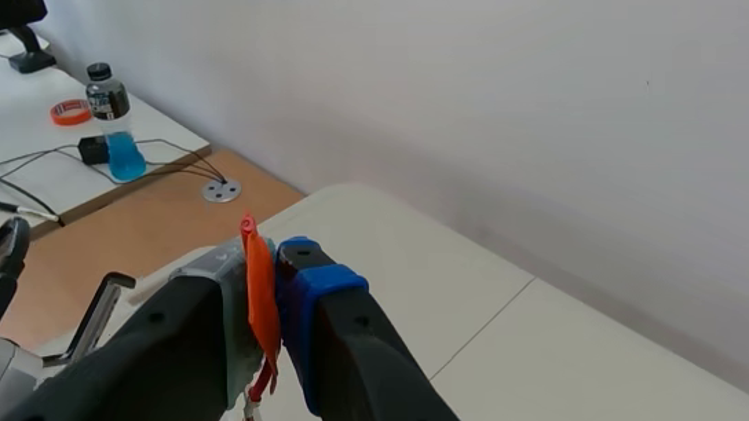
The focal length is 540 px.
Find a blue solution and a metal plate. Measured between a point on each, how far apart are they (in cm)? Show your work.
Blue solution: at (124, 157), depth ≈ 104.8 cm
Metal plate: at (216, 193), depth ≈ 103.8 cm
Offset in the image plane ≈ 19.6 cm
Depth offset = 104.8 - 103.8 = 1.0 cm
Total distance = √(offset in the image plane² + depth offset²) = √(19.6² + 1.0²) = 19.6 cm
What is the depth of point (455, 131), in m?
0.719
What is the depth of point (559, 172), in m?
0.639
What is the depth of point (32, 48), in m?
1.454
